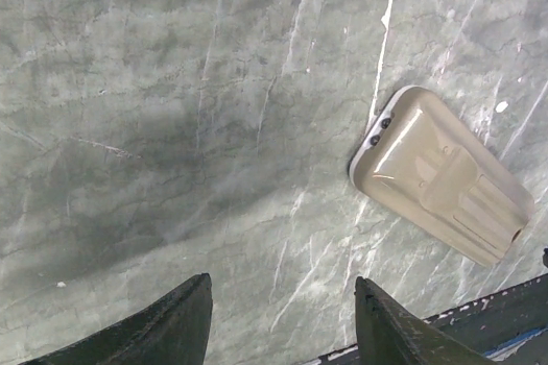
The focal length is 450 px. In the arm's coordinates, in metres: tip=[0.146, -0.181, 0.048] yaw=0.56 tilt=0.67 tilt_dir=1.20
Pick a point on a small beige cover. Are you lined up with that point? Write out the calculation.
Small beige cover: pixel (429, 171)
Where the gripper would land if lowered vertically: (230, 232)
Gap right in the picture ~ 0.079 m
Gap up in the picture ~ 0.019 m
Picture right, in the arm's axes = (cos(yaw), sin(yaw)) = (cos(0.56), sin(0.56)) = (0.847, 0.531)
Picture up, in the arm's axes = (-sin(yaw), cos(yaw)) = (-0.531, 0.847)
Move = gap right * picture right + gap up * picture up = 0.079 * (0.847, 0.531) + 0.019 * (-0.531, 0.847) = (0.057, 0.058) m
Goal = tip + move = (0.146, -0.181) + (0.057, 0.058) = (0.203, -0.123) m
Distance to move = sqrt(0.057**2 + 0.058**2) = 0.081 m
Lined up (within 0.02 m)? 0.081 >= 0.02, so no
